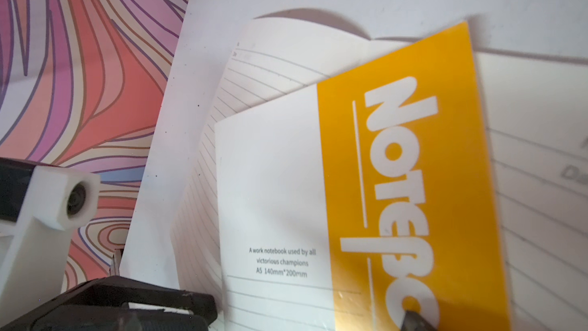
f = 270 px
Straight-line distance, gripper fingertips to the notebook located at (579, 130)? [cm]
Roughly 10.7 cm.

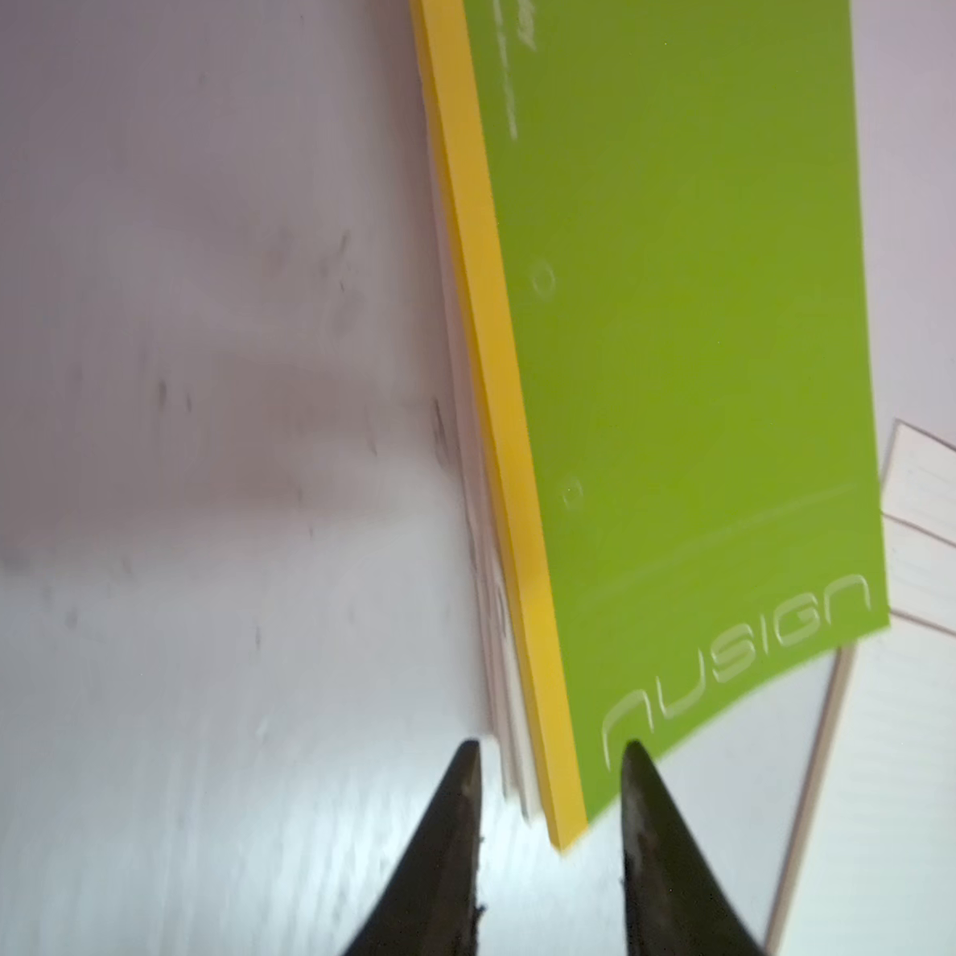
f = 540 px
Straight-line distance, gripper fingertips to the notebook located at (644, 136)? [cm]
Roughly 13.9 cm.

